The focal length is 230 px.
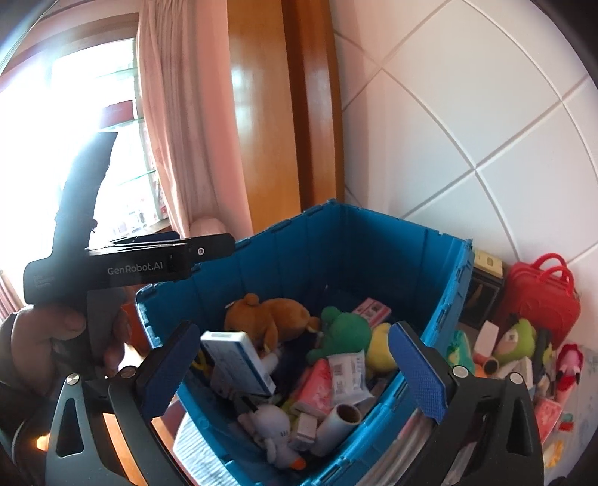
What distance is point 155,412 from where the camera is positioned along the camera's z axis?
0.061m

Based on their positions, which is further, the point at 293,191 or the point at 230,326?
the point at 293,191

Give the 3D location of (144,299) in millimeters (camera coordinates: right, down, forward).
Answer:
(-264, 77, 339)

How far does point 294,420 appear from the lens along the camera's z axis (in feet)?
1.043

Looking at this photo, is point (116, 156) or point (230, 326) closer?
point (230, 326)

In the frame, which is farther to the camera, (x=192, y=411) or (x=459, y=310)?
(x=459, y=310)

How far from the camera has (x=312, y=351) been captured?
43.6 centimetres

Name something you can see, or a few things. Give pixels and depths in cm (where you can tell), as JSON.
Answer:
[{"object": "blue crate", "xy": [374, 239], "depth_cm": 59.7}, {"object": "white-and-blue medicine box", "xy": [239, 362]}, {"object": "green frog toy", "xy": [517, 337]}, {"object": "red handbag", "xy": [542, 295]}]

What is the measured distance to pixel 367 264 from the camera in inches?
25.30

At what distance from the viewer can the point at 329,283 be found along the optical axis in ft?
2.307

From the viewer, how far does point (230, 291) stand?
46.4cm

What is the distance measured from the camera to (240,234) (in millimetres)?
1427

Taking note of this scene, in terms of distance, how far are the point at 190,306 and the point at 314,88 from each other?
697 mm

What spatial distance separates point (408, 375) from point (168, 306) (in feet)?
1.333

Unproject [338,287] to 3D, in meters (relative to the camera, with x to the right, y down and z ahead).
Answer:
(0.145, 0.105, 0.745)

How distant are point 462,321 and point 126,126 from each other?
1914 mm

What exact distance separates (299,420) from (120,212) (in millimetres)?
1578

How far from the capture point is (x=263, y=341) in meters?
0.413
